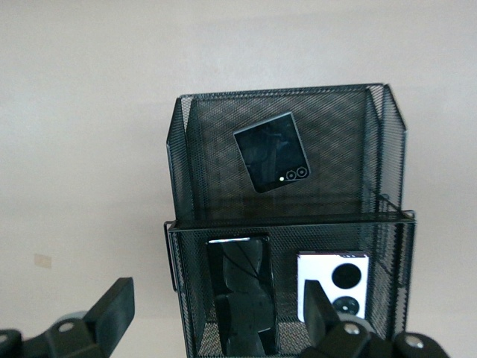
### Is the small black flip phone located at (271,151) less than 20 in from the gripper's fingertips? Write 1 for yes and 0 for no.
1

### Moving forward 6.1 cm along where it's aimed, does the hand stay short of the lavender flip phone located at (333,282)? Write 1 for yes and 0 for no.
1

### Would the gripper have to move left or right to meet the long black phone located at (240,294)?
right

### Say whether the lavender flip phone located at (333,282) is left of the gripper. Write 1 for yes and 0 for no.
0

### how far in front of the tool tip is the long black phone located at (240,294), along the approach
around 15.5 cm

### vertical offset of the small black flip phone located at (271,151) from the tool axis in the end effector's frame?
7.2 cm up

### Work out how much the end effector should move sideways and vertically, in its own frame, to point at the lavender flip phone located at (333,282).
11.2 cm right; 6.7 cm down

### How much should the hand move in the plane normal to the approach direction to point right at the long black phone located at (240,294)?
1.2 cm right; 8.9 cm down

